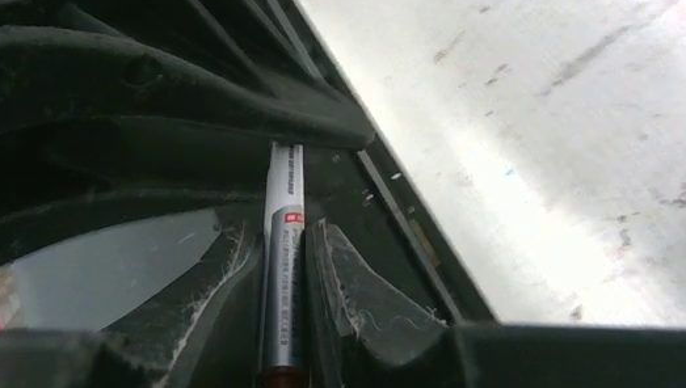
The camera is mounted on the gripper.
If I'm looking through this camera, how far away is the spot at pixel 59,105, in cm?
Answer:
~11.1cm
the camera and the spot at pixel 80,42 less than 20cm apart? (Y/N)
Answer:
Y
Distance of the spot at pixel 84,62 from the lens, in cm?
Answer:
~10.9cm
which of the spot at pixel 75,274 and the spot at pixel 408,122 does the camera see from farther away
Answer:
the spot at pixel 75,274
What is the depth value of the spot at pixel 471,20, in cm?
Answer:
~32.5cm
